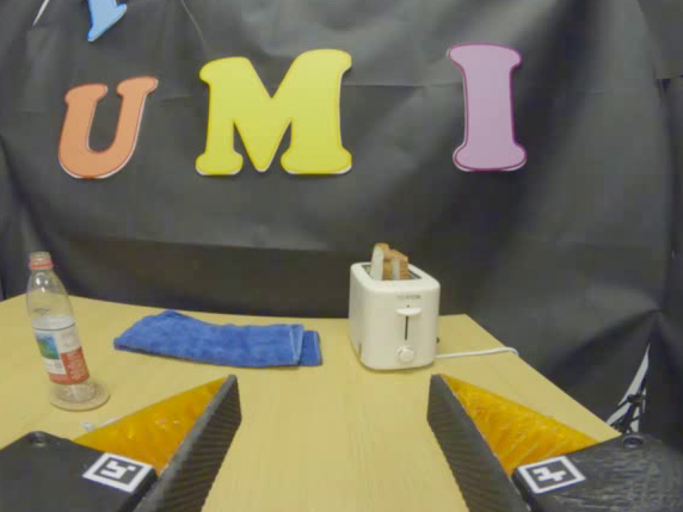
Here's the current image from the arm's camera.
Range to the white toaster at x=394, y=313? [mm] Leave out the unit.
592
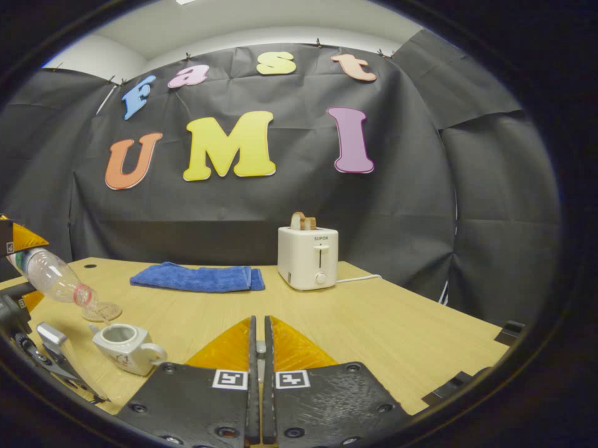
Range to the white toaster at x=308, y=258? [mm] Leave out the unit.
487
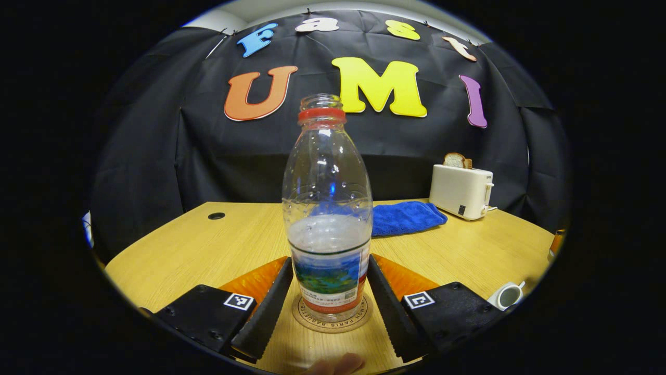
Range to the bottle at x=328, y=229? [mm] Leave out the unit.
85
